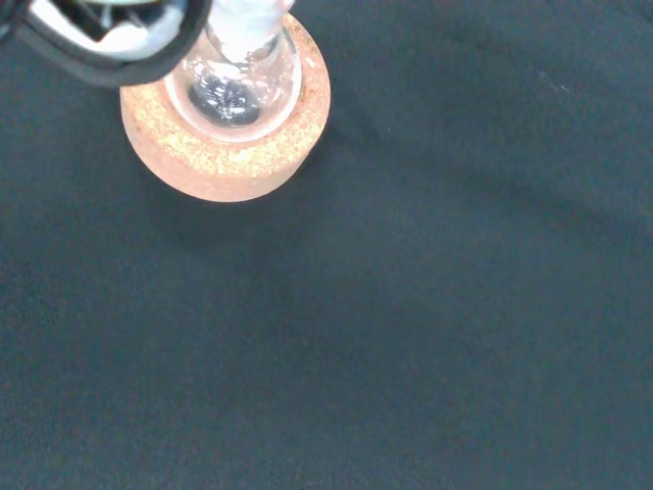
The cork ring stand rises 3 centimeters from the table.
